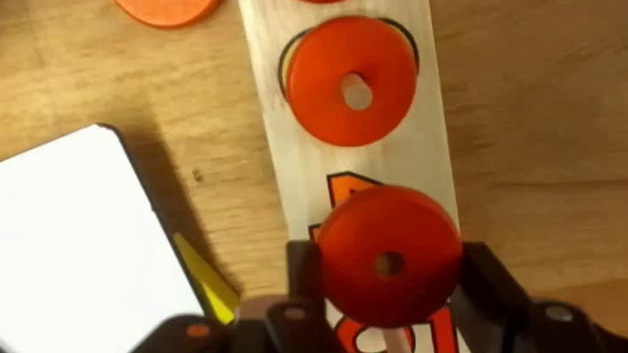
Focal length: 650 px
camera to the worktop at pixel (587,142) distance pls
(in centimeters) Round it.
21 cm or so.

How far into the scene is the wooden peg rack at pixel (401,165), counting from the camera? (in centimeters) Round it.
I'd estimate 21 cm.

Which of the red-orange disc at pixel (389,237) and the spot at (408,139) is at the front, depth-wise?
The red-orange disc at pixel (389,237), by the look of it.

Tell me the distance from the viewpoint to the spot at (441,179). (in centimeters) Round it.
21 cm from the camera.

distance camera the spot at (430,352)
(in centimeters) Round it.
Depth: 22 cm.

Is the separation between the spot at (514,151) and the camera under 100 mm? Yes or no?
no

